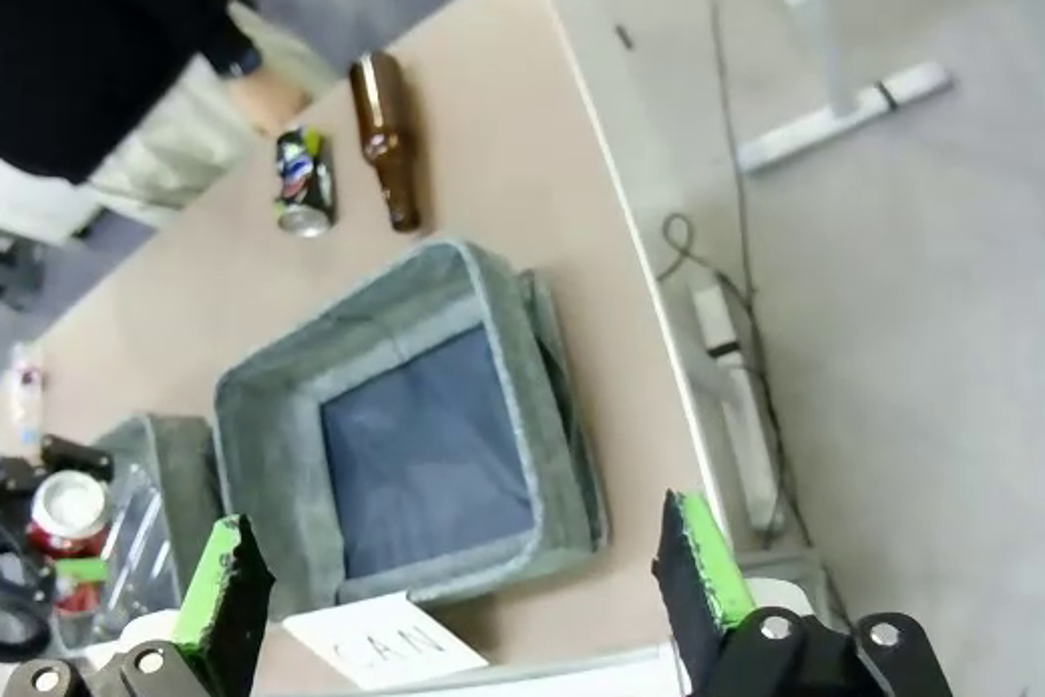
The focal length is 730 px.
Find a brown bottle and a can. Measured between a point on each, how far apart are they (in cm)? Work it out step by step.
Brown bottle: pixel (382, 101), depth ≈ 64.5 cm
Can: pixel (306, 205), depth ≈ 68.6 cm
Difference across the image ≈ 11.7 cm
Depth difference = 68.6 − 64.5 = 4.1 cm
Straight-line distance = √(difference across the image² + depth difference²) = √(11.7² + 4.1²) = 12.4 cm
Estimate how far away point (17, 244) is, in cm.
337.6
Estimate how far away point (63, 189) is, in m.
2.777
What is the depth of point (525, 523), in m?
0.509
